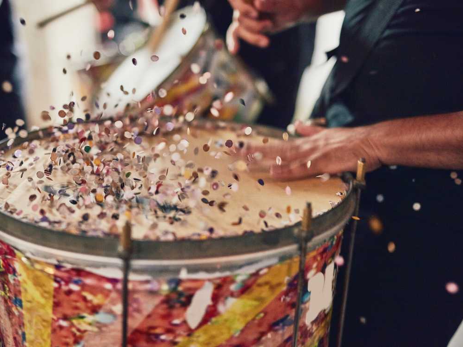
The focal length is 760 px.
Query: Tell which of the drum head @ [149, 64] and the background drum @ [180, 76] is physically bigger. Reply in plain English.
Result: The background drum wins.
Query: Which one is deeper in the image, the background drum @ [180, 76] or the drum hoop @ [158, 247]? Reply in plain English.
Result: The background drum is more distant.
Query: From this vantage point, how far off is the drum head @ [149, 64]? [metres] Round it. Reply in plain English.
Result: Maybe 1.7 meters.
